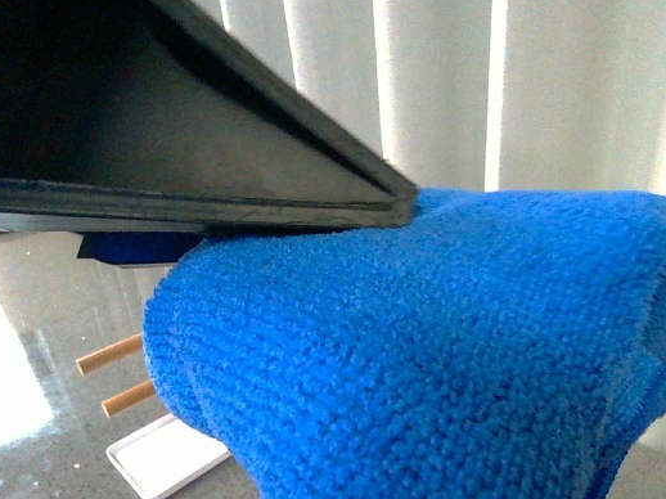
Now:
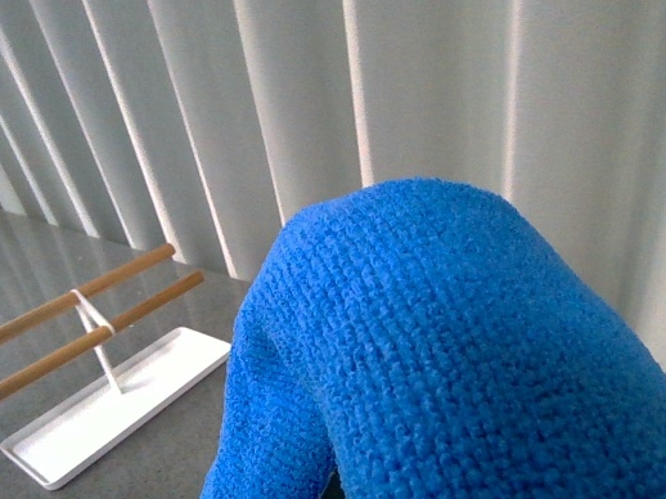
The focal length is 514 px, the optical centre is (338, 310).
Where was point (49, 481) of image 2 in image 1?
[148, 494]
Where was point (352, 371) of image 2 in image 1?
moved
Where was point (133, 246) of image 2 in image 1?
hidden
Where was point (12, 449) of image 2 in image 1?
[115, 455]
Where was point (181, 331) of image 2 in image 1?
hidden
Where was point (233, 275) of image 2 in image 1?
hidden
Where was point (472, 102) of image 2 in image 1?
[616, 165]
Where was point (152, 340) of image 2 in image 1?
hidden
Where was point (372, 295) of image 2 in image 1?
moved
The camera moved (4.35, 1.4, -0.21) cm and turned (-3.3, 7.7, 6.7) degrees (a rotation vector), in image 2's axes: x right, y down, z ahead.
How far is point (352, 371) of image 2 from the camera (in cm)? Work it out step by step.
In image 1: it moved, so can't triangulate
Estimated depth: about 6.6 cm
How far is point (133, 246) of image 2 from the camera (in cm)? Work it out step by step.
In image 1: hidden, so can't triangulate
Estimated depth: about 98.6 cm
